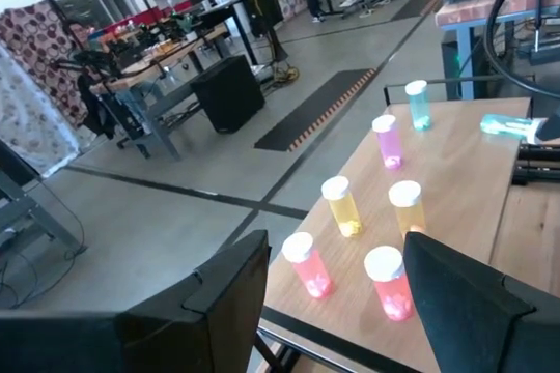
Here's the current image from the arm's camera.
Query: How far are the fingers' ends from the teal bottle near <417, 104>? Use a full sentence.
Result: The teal bottle near <417, 104> is located 37.7 centimeters from the end effector's fingertips.
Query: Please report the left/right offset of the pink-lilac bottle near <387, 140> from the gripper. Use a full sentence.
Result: The left-right offset of the pink-lilac bottle near <387, 140> with respect to the end effector is 7.6 centimeters to the right.
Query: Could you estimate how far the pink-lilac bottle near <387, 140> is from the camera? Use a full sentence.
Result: From where the picture was taken, the pink-lilac bottle near <387, 140> is about 39.1 centimeters away.
